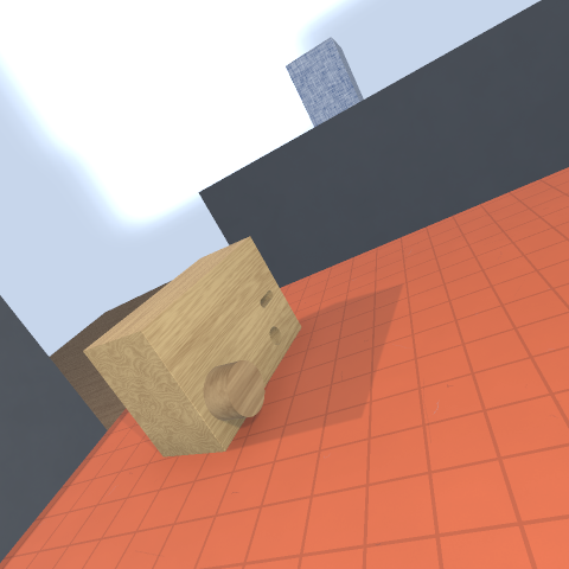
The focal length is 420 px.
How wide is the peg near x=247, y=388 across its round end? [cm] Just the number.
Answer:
4.2
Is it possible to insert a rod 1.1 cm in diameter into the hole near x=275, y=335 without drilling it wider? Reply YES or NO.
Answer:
YES.
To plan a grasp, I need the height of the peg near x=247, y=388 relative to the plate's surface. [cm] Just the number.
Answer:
2.4
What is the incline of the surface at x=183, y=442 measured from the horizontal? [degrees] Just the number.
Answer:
90
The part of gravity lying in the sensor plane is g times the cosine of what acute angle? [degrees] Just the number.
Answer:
16
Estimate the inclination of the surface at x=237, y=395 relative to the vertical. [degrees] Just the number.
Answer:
0
